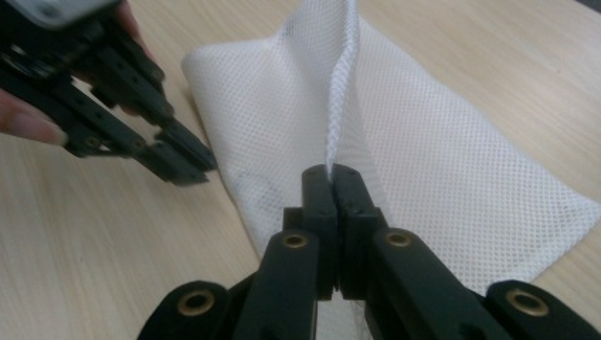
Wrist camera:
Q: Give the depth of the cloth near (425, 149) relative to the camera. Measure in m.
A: roughly 0.25 metres
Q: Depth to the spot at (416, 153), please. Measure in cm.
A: roughly 25 centimetres
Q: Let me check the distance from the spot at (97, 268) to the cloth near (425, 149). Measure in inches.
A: roughly 10 inches
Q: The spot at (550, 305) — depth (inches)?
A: roughly 2 inches
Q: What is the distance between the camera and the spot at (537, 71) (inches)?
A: roughly 12 inches
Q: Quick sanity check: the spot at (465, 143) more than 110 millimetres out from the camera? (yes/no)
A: yes
